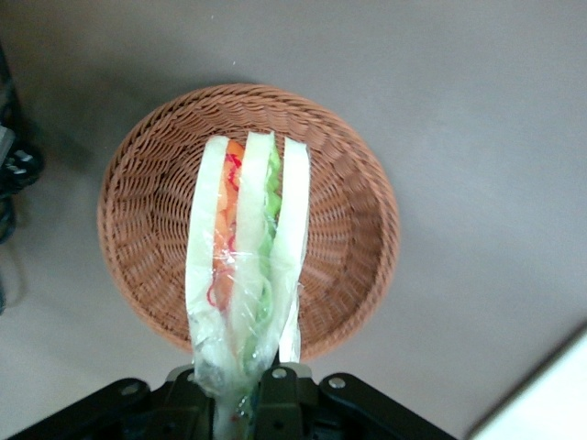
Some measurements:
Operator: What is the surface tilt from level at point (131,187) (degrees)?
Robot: 61°.
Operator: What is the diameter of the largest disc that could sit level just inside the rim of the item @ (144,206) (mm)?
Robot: 267 mm.
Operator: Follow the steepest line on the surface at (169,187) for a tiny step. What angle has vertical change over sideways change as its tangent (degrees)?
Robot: 8°.
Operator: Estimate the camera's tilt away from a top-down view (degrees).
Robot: 18°.
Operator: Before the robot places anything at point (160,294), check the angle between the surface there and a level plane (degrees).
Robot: 55°.
